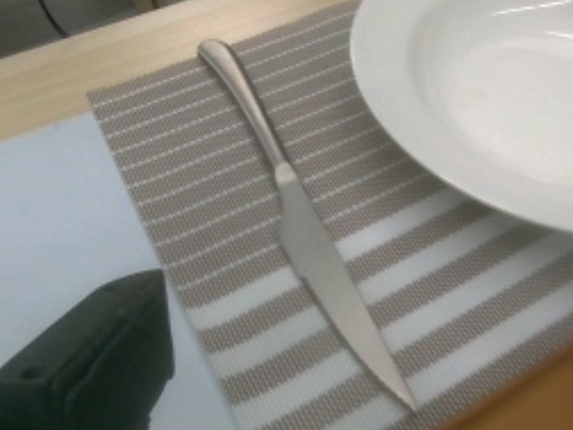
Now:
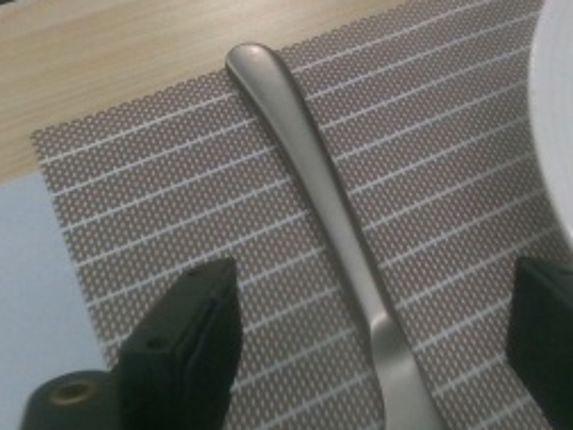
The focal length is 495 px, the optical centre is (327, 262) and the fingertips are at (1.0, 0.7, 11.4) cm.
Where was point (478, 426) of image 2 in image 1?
[337, 215]
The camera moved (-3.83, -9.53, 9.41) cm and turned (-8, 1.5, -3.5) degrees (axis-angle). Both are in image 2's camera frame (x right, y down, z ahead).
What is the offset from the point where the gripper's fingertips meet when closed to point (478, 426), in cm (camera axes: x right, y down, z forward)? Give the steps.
Match in image 1: (337, 215)
Lens distortion: small
Without the rotation = (337, 215) rotated by (8, -1.5, 3.5) degrees = (329, 144)
Parallax in y = 144 - 426 = -282 px
Pixels from centre = 144 - 262 = -118 px
Depth = (focal length * move down - pixels from centre * move ahead) / parallax = (495 * (-9.53) - (-118) * 9.41) / (-282) = (-4717.35 - (-1110.38)) / (-282) = -3606.97 / (-282) = 12.8 cm
Right of the camera = (x - centre x) * depth / focal length = (478 - 327) * 12.8 / 495 = 3.9 cm
Down from the camera = (y - centre y) * depth / focal length = (426 - 262) * 12.8 / 495 = 4.2 cm
Offset = (right, down, depth) - fingertips = (3.9, 4.2, 12.8) - (1.0, 0.7, 11.4) = (2.9, 3.5, 1.4) cm
Between the fingers? no
